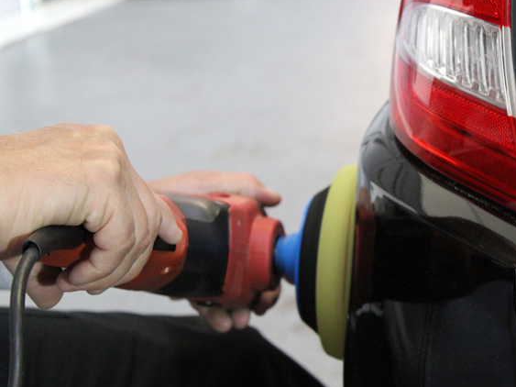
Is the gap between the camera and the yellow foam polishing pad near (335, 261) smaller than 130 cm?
yes
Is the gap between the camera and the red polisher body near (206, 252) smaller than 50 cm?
no
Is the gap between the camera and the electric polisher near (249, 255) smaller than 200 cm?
yes
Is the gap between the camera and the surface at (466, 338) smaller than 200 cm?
yes
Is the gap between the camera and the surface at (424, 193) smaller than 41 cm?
no
